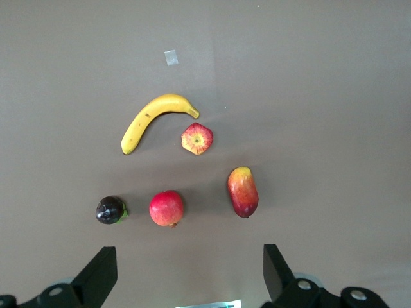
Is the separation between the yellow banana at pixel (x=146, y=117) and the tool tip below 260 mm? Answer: Nope
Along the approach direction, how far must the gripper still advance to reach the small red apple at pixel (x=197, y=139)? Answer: 36.4 cm
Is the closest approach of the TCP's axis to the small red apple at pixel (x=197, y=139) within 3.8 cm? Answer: Nope
